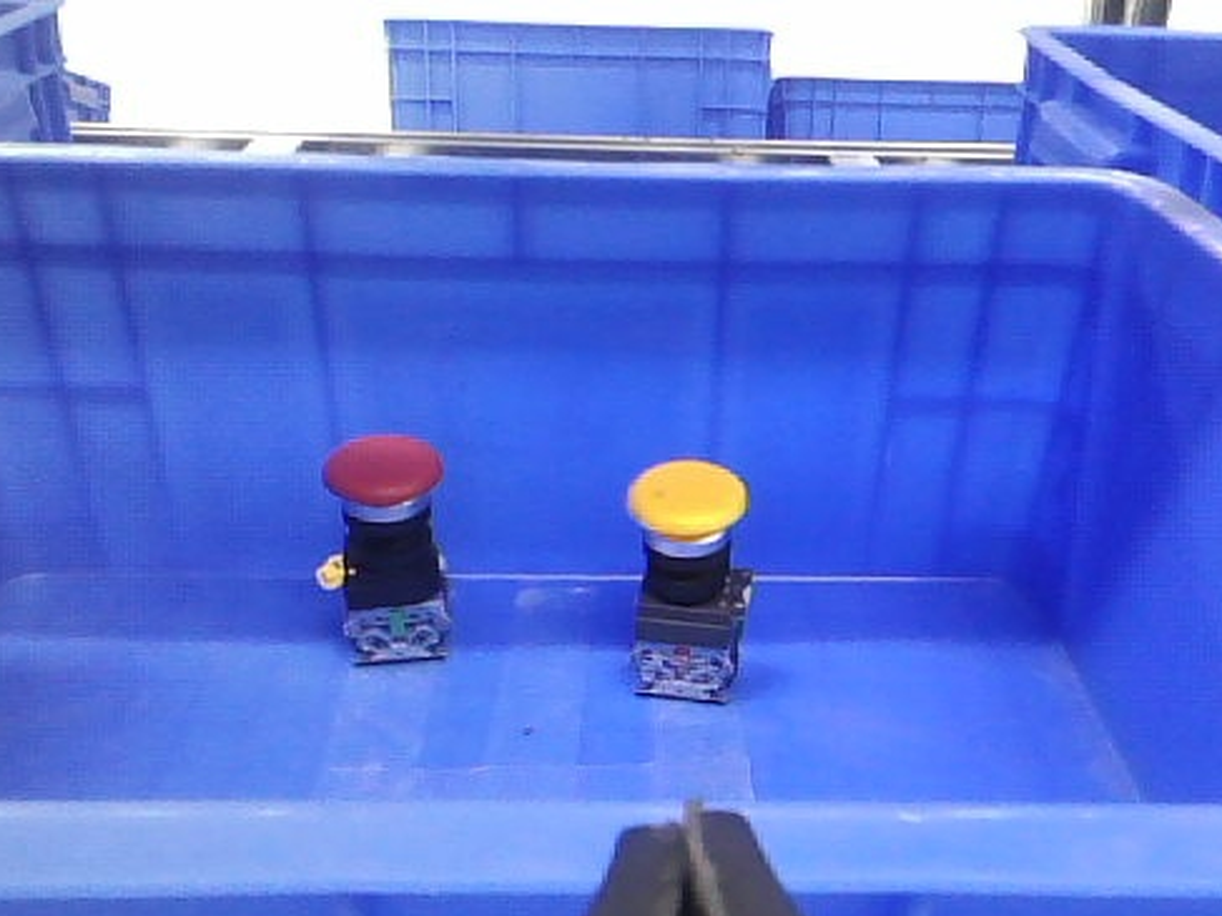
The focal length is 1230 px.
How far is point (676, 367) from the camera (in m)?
0.440
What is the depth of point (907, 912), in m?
0.155
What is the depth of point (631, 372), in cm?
44.0
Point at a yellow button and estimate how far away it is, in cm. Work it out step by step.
Position in the image: (683, 500)
Edge pixels: (628, 500), (746, 500)
Size in the image = 746 − 628 = 118 px
Physical size ≈ 3.7 cm
Depth = focal length × physical size / size in the image = 1230 × 3.7 / 118 = 38.6 cm
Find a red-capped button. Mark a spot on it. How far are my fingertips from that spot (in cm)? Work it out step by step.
Where the fingertips would meet: at (693, 913), depth ≈ 11.7 cm
Red-capped button: at (377, 470), depth ≈ 40.4 cm
Ahead = object depth − fingertip depth = 40.4 − 11.7 = 28.7 cm
Right of the fingertips ≈ -9.6 cm
Down from the fingertips ≈ -6.6 cm
Straight-line distance = √(ahead² + right² + down²) = √(28.7² + (-9.6)² + (-6.6)²) = 31.0 cm
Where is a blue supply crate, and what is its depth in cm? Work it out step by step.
Position in the image: (472, 76)
Edge pixels: (391, 75), (770, 83)
Size in the image = √((770 − 391)² + (83 − 75)²) = 379 px
Physical size ≈ 42.7 cm
Depth = focal length × physical size / size in the image = 1230 × 42.7 / 379 = 138.6 cm
